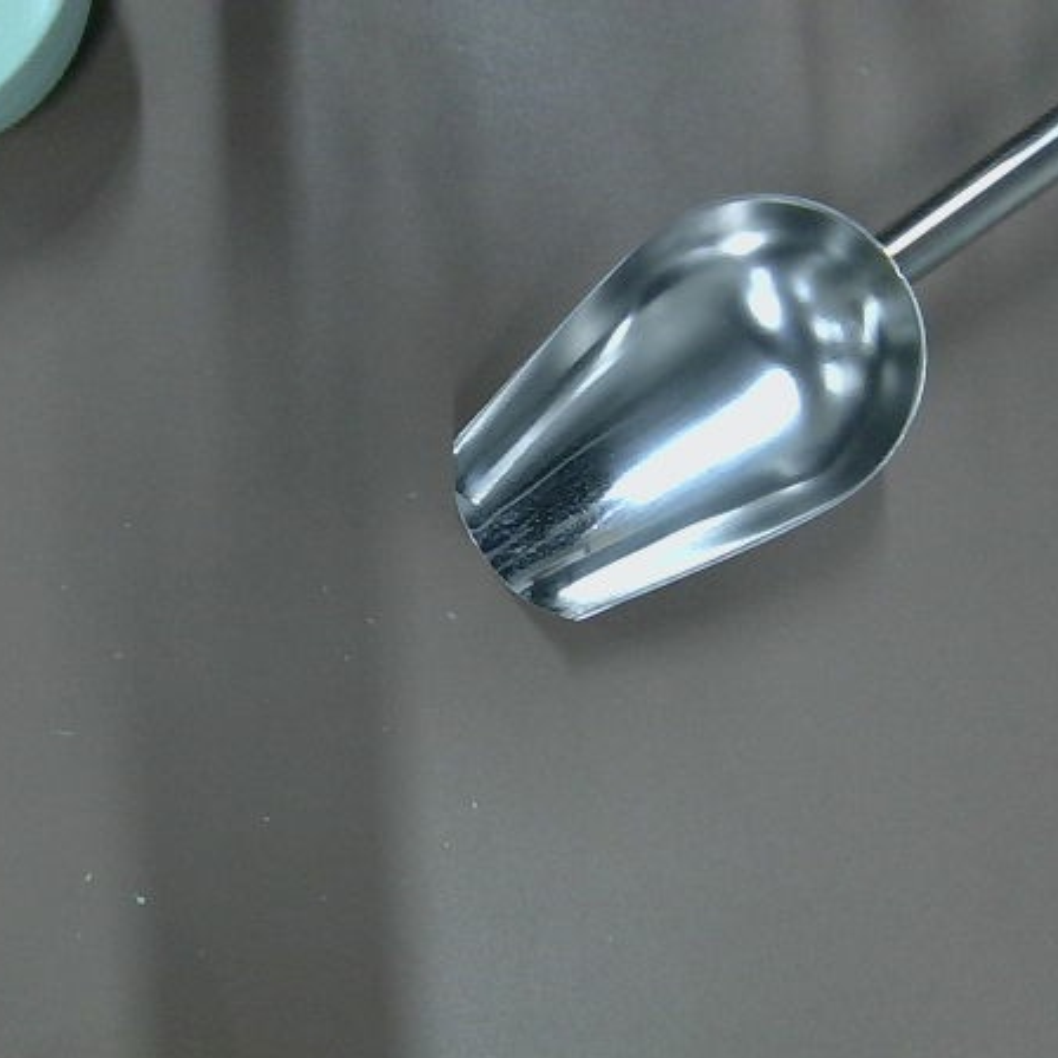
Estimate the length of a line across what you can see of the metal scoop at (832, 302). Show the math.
Physical span ~ 7.7 cm
Edge pixels: (757, 196), (913, 415)
Apparent span = sqrt((913 - 757)**2 + (415 - 196)**2) = 269 px
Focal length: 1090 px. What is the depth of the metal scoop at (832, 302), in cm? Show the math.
Depth = focal length * physical span / apparent span = 1090 * 7.7 / 269 = 31.2 cm
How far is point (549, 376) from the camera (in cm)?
35.2
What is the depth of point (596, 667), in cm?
35.8
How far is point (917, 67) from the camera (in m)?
0.356
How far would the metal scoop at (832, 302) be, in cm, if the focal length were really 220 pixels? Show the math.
Depth = focal length * physical span / apparent span = 220 * 7.7 / 269 = 6.3 cm
